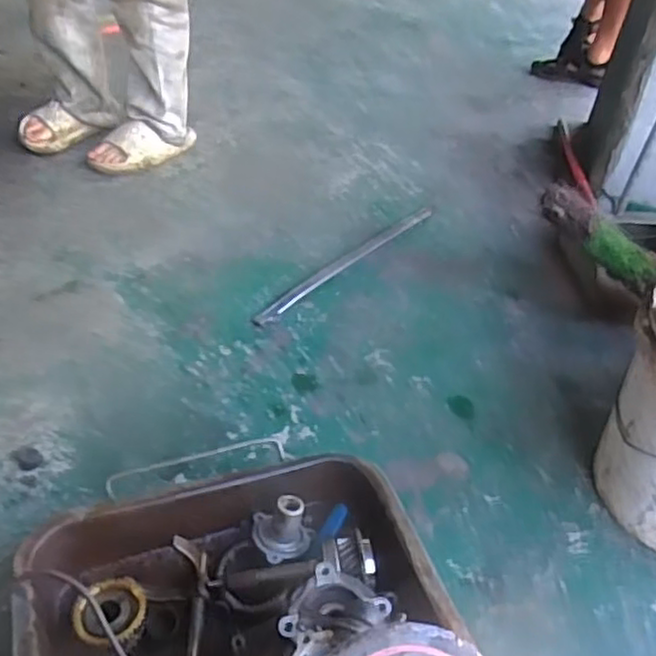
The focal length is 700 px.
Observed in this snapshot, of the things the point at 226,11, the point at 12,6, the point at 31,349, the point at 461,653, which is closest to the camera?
the point at 461,653

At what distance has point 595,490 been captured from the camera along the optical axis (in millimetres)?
1025

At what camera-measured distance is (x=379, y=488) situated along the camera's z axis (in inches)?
33.71

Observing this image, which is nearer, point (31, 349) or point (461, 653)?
point (461, 653)

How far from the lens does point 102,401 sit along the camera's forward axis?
1056 mm

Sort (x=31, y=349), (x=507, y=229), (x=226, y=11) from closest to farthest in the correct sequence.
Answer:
(x=31, y=349)
(x=507, y=229)
(x=226, y=11)

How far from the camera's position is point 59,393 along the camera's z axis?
1070 millimetres

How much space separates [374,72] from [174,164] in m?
0.87

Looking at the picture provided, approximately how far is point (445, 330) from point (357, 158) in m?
0.63

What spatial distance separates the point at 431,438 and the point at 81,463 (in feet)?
1.68

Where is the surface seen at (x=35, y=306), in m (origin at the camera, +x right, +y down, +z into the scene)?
(-0.515, -0.038, 1.226)

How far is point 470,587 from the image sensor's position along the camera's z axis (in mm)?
885

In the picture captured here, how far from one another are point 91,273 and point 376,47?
143.8 cm

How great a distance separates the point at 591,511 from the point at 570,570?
10.9cm

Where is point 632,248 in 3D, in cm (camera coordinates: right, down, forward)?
(61.2, -16.0, 140.1)

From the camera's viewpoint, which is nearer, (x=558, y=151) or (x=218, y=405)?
(x=218, y=405)

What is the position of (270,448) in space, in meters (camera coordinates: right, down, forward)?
(-0.085, 0.178, 1.027)

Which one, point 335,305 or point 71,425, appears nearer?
point 71,425

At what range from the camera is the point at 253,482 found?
86.4 centimetres

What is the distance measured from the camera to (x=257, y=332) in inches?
47.98

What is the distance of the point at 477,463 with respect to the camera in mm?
1032

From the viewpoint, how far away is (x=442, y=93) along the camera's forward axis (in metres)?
2.11

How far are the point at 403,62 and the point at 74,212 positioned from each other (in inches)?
50.07
